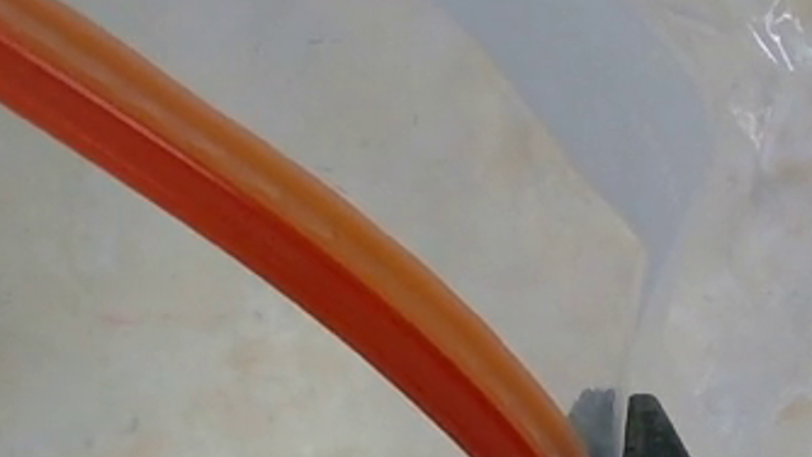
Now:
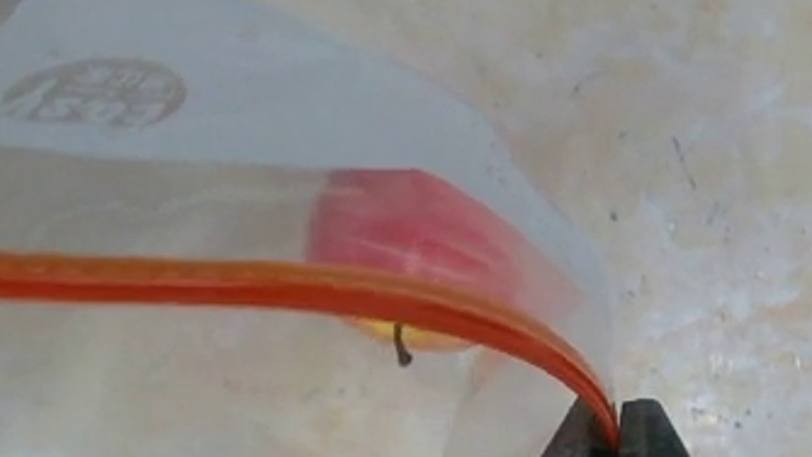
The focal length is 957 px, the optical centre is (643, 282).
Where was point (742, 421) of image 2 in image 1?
[763, 305]
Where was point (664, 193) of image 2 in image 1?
[654, 27]
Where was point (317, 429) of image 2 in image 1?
[232, 364]
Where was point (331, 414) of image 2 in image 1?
[249, 343]
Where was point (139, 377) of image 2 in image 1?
out of view
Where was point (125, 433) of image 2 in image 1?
out of view
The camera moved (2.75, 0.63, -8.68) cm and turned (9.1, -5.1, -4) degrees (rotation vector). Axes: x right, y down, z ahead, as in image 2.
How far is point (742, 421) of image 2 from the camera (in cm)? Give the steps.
Match in image 1: (763, 305)
Lens distortion: small
With the camera's turn undone = (763, 305) rotated by (-9.1, 5.1, 4) degrees = (846, 472)
Disparity in x = 846 - 742 = 104 px
Pixels from centre = 846 - 643 = 203 px
Depth = (focal length × move right - pixels from centre × move ahead) / disparity = (957 × 2.75 - 203 × (-8.68)) / 104 = (2631.75 - (-1762.04)) / 104 = 4393.79 / 104 = 42.2 cm
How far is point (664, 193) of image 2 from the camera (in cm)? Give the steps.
Match in image 1: (654, 27)
Lens distortion: small
With the camera's turn undone = (654, 27) rotated by (-9.1, 5.1, 4) degrees = (750, 188)
Disparity in x = 750 - 664 = 86 px
Pixels from centre = 750 - 643 = 107 px
Depth = (focal length × move right - pixels from centre × move ahead) / disparity = (957 × 2.75 - 107 × (-8.68)) / 86 = (2631.75 - (-928.76)) / 86 = 3560.51 / 86 = 41.4 cm
